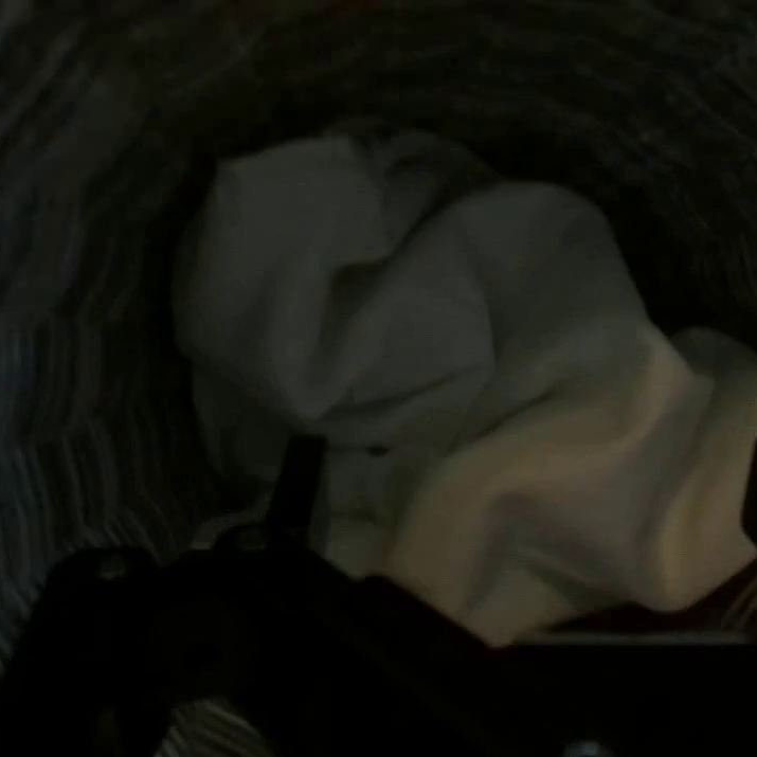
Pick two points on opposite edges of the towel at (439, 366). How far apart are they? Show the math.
Physical span: about 19.1 cm
Opposite edges: (205, 206), (737, 571)
Span in the image = sqrt((737 - 205)^2 + (571 - 206)^2) = 645 px
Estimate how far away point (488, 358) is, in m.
0.263
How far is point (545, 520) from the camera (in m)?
0.243
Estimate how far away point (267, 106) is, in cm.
22.9
